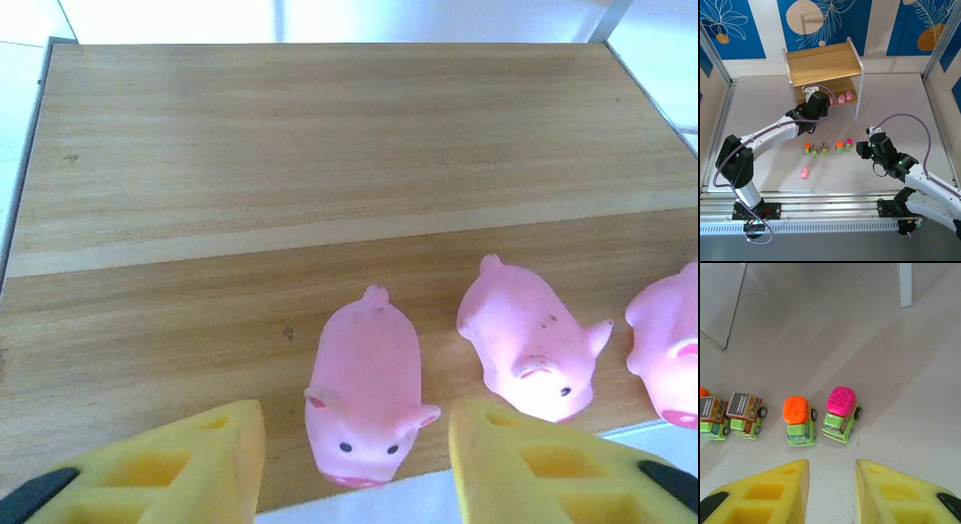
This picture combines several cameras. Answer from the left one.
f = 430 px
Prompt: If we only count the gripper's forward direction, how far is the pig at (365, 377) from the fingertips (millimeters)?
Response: 14 mm

